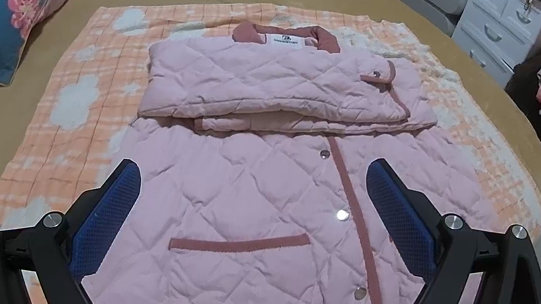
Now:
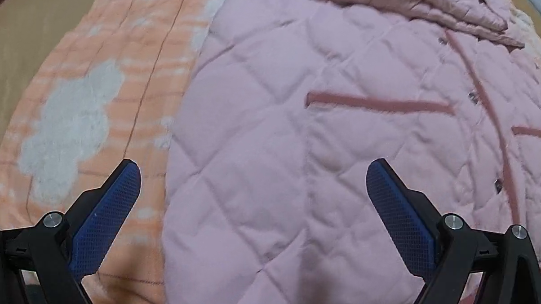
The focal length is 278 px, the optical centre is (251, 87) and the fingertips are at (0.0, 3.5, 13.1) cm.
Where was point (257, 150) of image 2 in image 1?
[131, 285]
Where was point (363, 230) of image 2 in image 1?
out of view
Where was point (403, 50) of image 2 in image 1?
[268, 183]
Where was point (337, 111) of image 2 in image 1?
[191, 254]
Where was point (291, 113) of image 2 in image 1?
[156, 256]
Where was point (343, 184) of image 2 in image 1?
out of view
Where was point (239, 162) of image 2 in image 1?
[120, 292]
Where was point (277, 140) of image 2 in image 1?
[145, 277]
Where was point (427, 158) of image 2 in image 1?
[266, 287]
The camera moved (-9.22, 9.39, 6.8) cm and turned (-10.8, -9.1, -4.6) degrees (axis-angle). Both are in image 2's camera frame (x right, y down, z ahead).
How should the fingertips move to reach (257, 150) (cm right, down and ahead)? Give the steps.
In image 1: (131, 285)
Lens distortion: too large to triangulate
Depth by eye ≈ 16.7 cm
Right of the camera = (x - centre x) * depth / focal length = (257 - 251) * 16.7 / 278 = 0.4 cm
Down from the camera = (y - centre y) * depth / focal length = (150 - 87) * 16.7 / 278 = 3.8 cm
From the fingertips = (right, down, depth) - fingertips = (0.4, 3.8, 16.7) - (0.0, 3.5, 13.1) = (0.4, 0.3, 3.6) cm
Would closing now pinch that exact spot? no
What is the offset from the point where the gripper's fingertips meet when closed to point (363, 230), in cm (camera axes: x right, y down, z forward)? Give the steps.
In image 1: out of view, so can't triangulate
Depth by eye ≈ 14.4 cm
Right of the camera ≈ 6.9 cm
Down from the camera ≈ 8.8 cm
From the fingertips = (right, down, depth) - fingertips = (6.9, 8.8, 14.4) - (0.0, 3.5, 13.1) = (6.9, 5.3, 1.3) cm
Would closing now pinch that exact spot? no
